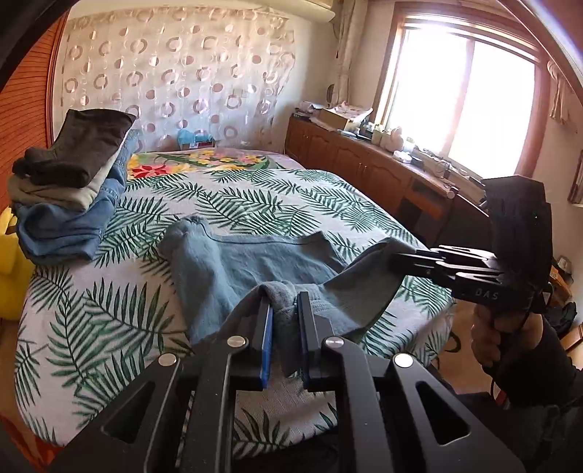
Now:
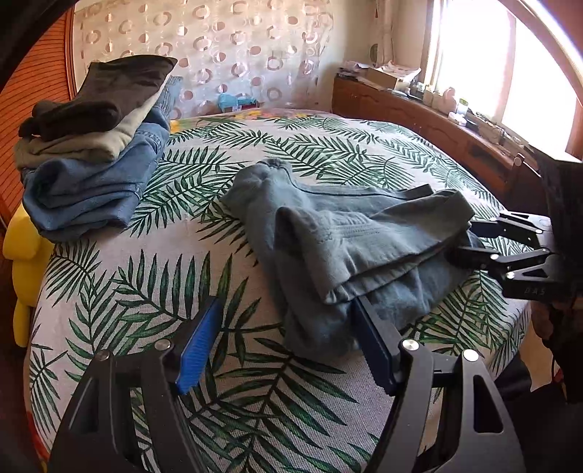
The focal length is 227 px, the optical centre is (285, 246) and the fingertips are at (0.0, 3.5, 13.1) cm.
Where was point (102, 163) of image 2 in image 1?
[77, 212]
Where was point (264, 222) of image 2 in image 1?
[181, 263]
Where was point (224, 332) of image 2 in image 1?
[151, 333]
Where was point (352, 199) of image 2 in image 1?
[251, 246]
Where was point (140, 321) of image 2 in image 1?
[100, 325]
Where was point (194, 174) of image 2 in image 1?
[141, 222]
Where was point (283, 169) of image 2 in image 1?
[200, 224]
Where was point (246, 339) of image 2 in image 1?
[164, 338]
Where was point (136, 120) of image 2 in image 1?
[100, 179]
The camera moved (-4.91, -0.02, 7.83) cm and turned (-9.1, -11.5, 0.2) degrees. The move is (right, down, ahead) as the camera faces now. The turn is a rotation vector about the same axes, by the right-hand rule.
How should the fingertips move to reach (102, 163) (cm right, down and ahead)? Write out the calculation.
Match in image 1: (77, 212)
Lens distortion: too large to triangulate
Depth by eye ≈ 13.2 cm
Right of the camera ≈ -15.1 cm
Down from the camera ≈ -6.9 cm
From the fingertips = (right, down, depth) - fingertips = (-15.1, -6.9, 13.2) - (0.0, 3.5, 13.1) = (-15.1, -10.4, 0.1) cm
Between the fingers? no
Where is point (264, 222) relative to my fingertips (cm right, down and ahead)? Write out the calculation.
Match in image 1: (181, 263)
Lens distortion: too large to triangulate
Depth by eye ≈ 15.7 cm
Right of the camera = (x - centre x) × depth / focal length = (264 - 285) × 15.7 / 227 = -1.5 cm
Down from the camera = (y - centre y) × depth / focal length = (222 - 246) × 15.7 / 227 = -1.7 cm
From the fingertips = (right, down, depth) - fingertips = (-1.5, -1.7, 15.7) - (0.0, 3.5, 13.1) = (-1.5, -5.2, 2.6) cm
Between the fingers? no
